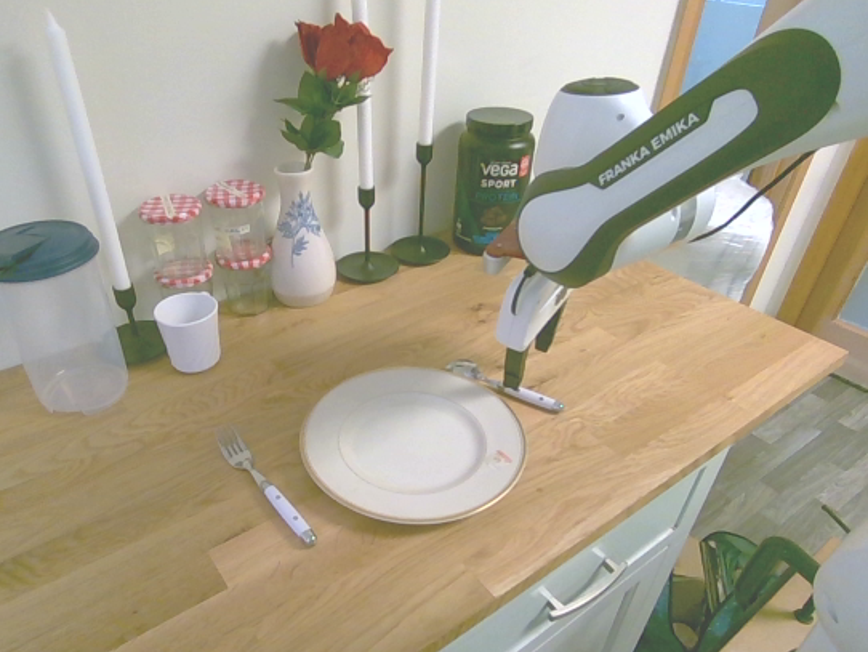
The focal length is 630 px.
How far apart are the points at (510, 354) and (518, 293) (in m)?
0.124
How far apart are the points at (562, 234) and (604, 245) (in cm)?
3.3
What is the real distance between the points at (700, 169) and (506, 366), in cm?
37.4
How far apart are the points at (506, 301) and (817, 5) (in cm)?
34.0
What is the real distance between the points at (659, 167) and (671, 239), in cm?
12.5
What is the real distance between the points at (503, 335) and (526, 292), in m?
0.055
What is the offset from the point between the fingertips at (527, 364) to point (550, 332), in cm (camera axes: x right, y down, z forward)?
2.9, -4.1, 0.1
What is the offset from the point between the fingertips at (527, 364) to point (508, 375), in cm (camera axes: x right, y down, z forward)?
-3.4, 1.4, -3.7
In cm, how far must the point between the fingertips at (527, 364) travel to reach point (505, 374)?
5.2
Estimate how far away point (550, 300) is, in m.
0.684
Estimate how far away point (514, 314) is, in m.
0.647
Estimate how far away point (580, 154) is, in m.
0.571
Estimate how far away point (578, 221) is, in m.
0.485
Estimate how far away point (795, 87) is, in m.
0.352
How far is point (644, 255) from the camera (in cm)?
52.7
